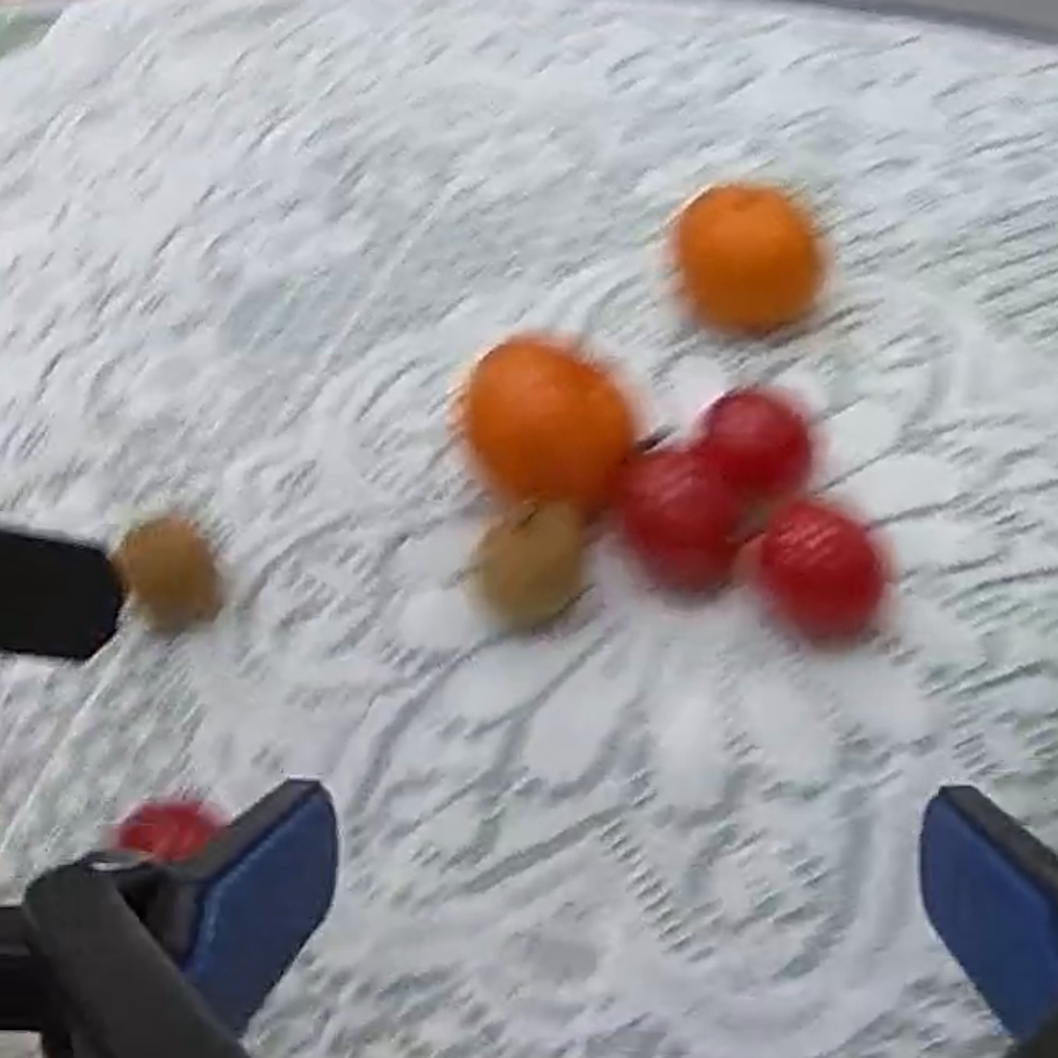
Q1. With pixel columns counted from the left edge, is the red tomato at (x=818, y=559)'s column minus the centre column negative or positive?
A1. positive

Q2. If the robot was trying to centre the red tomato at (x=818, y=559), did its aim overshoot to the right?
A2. no

